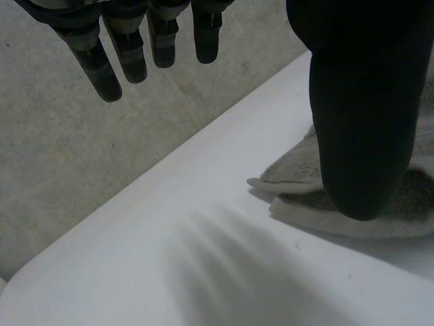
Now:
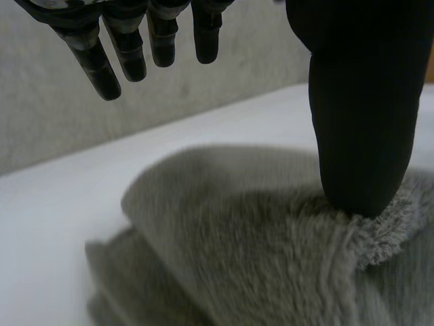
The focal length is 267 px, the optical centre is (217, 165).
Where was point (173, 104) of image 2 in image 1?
[239, 81]
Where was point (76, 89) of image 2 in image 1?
[162, 96]
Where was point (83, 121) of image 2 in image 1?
[174, 121]
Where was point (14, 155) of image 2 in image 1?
[136, 163]
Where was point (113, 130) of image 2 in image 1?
[198, 120]
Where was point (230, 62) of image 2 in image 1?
[276, 24]
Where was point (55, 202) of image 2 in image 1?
[194, 181]
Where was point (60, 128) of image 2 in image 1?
[160, 131]
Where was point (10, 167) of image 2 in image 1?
[136, 173]
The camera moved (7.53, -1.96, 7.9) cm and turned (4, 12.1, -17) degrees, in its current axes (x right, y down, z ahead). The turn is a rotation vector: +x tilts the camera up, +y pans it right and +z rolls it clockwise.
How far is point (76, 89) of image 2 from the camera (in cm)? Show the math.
Match in image 1: (162, 96)
Lens distortion: small
Without the rotation = (162, 96) rotated by (-4, -12.1, 17) degrees = (124, 90)
Shift in x = 124 - 76 = 48 px
Pixels from centre = 124 - 217 = -93 px
Depth = (focal length · move right - pixels from centre · move ahead) / shift = (267 · 7.53 - (-93) · 7.9) / 48 = (2010.51 - (-734.7)) / 48 = 2745.21 / 48 = 57.2 cm
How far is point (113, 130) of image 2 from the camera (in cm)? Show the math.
Match in image 1: (198, 120)
Lens distortion: small
Without the rotation = (198, 120) rotated by (-4, -12.1, 17) degrees = (153, 126)
Shift in x = 153 - 113 = 40 px
Pixels from centre = 153 - 217 = -64 px
Depth = (focal length · move right - pixels from centre · move ahead) / shift = (267 · 7.53 - (-64) · 7.9) / 40 = (2010.51 - (-505.6)) / 40 = 2516.11 / 40 = 62.9 cm
